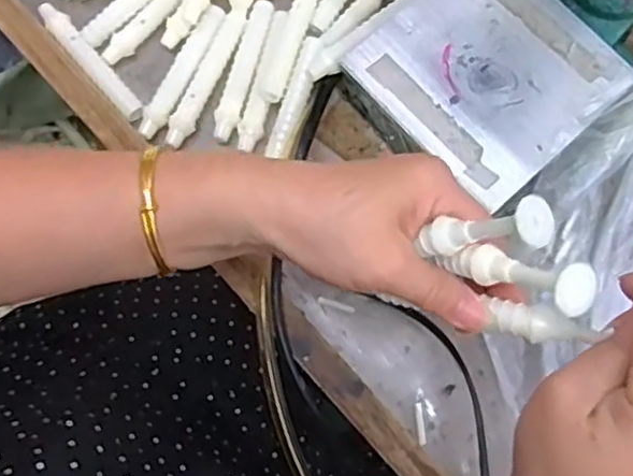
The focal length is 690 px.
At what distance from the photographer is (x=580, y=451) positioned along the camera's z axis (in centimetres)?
24.1

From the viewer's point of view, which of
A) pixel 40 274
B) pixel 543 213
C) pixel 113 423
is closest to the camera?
pixel 543 213

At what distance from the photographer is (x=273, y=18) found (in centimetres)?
42.7

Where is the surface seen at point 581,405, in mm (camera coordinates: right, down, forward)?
(94, 60, 247)

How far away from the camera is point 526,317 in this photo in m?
0.292

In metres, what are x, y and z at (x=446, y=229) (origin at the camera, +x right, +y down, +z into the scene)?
(0.053, -0.004, 0.281)

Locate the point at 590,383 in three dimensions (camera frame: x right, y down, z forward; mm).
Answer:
(99, 52, 250)

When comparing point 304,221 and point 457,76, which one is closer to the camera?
point 304,221

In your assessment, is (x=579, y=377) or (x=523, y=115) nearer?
(x=579, y=377)

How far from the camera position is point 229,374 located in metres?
0.486

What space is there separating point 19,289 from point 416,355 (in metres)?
0.210

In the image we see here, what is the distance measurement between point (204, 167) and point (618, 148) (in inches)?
9.13

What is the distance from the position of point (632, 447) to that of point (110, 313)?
1.158 ft

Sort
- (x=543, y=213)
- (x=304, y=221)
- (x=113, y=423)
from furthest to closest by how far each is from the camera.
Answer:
(x=113, y=423)
(x=304, y=221)
(x=543, y=213)

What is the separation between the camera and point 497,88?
37.6cm

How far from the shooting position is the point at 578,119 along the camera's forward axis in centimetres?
36.7

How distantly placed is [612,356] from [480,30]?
0.680 feet

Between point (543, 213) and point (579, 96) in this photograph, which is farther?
point (579, 96)

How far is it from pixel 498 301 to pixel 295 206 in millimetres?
99

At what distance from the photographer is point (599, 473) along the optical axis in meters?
0.236

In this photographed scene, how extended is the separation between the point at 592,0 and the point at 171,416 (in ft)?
1.136

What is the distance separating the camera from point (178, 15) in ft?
1.411

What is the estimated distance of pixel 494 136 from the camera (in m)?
0.372
